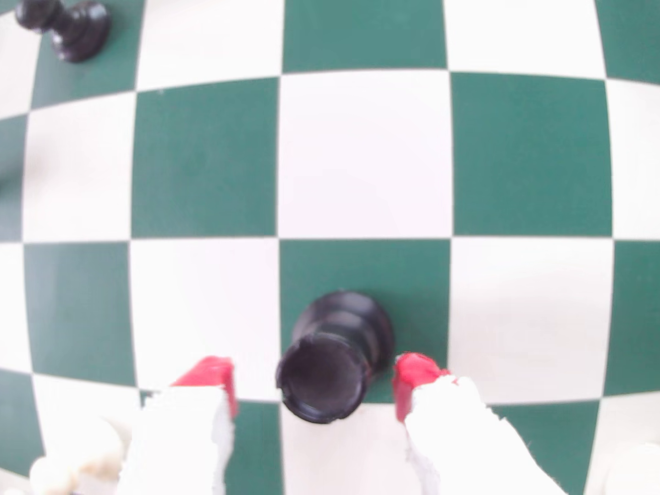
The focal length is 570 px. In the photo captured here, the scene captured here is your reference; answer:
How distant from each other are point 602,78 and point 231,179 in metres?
0.089

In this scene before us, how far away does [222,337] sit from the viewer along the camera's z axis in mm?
127

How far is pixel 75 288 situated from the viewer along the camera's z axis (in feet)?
0.437

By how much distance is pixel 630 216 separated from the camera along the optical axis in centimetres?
11.2

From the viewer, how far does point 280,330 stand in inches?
4.93

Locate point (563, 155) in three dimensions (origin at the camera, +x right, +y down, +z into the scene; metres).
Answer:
(0.051, -0.021, 0.114)

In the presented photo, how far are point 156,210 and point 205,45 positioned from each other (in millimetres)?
42

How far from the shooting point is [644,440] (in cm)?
11.3

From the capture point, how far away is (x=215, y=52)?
0.410 feet

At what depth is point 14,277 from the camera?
137 mm

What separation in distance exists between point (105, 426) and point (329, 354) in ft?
0.253

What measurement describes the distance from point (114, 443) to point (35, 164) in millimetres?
78

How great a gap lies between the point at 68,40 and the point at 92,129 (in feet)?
0.087

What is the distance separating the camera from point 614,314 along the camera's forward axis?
11.4 cm

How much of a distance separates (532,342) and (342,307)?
0.043 metres

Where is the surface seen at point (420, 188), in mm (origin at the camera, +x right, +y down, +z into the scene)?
(19, -13, 119)

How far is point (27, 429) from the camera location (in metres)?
0.139

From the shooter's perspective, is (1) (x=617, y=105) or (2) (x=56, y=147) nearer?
(1) (x=617, y=105)

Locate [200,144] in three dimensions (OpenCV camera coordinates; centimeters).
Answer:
(-3.0, -2.4, 12.6)

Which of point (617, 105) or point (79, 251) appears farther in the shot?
point (79, 251)
